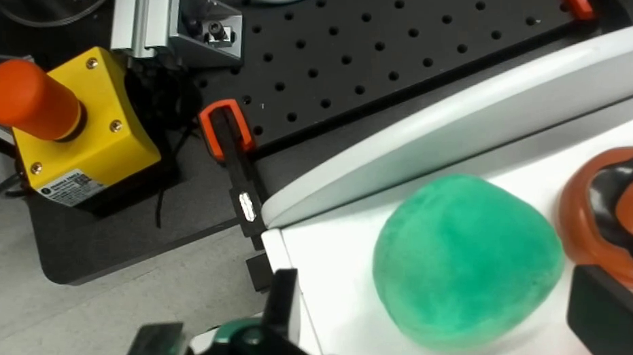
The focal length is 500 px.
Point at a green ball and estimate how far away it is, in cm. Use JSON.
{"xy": [466, 262], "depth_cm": 16.1}
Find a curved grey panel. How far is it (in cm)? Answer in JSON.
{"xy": [490, 126], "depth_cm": 20.3}
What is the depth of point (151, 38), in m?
0.33
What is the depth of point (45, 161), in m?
0.31
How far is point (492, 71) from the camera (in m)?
0.35
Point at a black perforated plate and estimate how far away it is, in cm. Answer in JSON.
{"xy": [369, 62], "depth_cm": 35.1}
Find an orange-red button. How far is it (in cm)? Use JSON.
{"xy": [24, 99], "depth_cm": 26.7}
